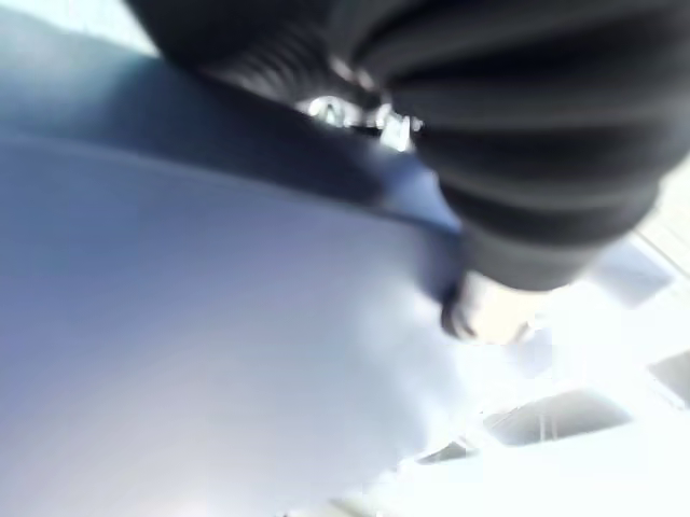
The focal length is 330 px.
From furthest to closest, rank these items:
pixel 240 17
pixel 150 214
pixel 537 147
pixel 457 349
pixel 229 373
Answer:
pixel 457 349 → pixel 229 373 → pixel 240 17 → pixel 537 147 → pixel 150 214

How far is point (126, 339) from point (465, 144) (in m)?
0.11

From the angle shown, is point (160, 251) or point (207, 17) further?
point (207, 17)

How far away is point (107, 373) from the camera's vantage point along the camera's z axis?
0.12 metres

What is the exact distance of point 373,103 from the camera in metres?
0.14

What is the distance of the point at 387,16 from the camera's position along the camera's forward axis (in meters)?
0.07

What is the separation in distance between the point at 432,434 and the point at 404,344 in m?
0.14

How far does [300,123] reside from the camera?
0.372ft

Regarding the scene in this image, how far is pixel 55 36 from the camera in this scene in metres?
0.12

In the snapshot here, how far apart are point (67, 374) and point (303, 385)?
0.315 feet

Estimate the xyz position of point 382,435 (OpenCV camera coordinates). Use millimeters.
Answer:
(22, 125, 239)

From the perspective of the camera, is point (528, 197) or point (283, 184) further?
point (528, 197)

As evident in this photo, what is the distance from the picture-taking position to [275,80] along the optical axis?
0.378 feet

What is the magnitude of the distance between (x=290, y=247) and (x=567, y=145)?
0.265 feet

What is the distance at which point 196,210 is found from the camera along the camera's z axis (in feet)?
0.25

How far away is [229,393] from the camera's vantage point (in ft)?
0.50

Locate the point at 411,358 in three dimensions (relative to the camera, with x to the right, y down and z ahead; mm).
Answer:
(36, 57, 198)

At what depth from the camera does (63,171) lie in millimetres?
86

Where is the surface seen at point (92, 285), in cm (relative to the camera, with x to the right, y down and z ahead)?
(-7.6, 0.6, 9.6)

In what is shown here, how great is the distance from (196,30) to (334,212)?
0.07m

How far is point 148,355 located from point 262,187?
9.0 cm

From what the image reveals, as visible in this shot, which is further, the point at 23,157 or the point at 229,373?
the point at 229,373

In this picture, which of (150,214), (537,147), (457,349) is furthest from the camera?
(457,349)
